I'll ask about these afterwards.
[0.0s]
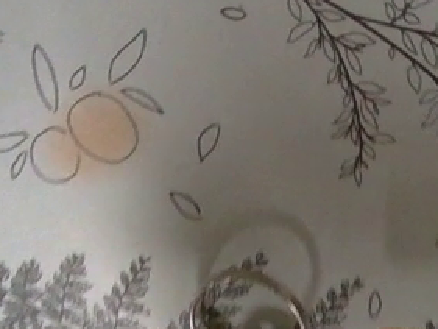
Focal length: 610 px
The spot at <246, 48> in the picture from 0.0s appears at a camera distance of 101 mm.
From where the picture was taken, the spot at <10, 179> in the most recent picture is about 111 mm away.
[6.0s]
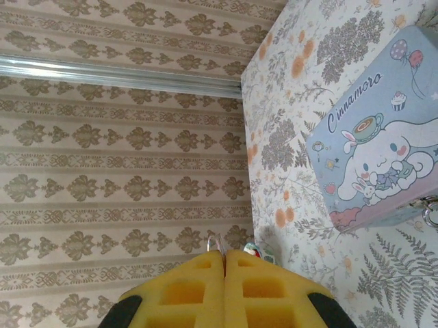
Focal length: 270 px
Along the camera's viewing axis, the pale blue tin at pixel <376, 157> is 248 mm out.
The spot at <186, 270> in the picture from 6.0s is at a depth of 76 mm.
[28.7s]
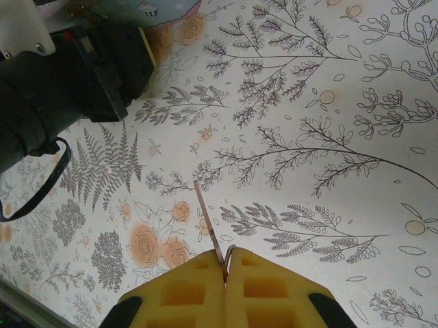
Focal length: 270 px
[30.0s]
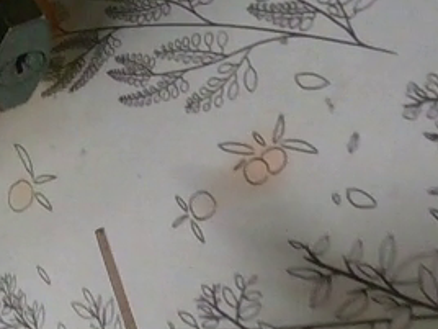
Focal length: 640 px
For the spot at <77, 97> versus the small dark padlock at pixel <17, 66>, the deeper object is the spot at <77, 97>.
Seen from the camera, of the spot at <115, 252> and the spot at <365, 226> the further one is the spot at <115, 252>.
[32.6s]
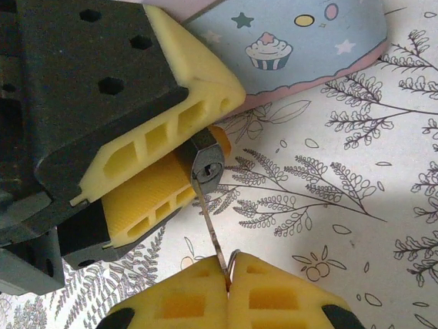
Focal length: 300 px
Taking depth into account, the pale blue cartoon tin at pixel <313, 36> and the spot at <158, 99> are 62 mm apart.
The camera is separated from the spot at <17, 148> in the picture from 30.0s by 155 mm.
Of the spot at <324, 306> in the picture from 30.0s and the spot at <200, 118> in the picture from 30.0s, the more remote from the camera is the spot at <200, 118> in the picture from 30.0s.
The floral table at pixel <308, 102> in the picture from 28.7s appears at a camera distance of 177 mm.
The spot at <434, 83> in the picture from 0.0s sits 100 mm from the camera.
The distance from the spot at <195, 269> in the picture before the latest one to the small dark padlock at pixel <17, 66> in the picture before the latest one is 54 mm.
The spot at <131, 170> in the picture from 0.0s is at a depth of 108 mm.
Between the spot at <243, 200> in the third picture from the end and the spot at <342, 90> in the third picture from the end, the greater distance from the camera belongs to the spot at <243, 200> in the third picture from the end.
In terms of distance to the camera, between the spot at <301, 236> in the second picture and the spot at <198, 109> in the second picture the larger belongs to the spot at <198, 109> in the second picture.
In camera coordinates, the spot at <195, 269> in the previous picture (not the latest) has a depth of 121 mm.
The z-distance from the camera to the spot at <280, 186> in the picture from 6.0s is 565 mm.
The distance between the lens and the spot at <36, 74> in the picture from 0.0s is 105 mm.
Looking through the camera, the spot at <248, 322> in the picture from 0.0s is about 115 mm away.
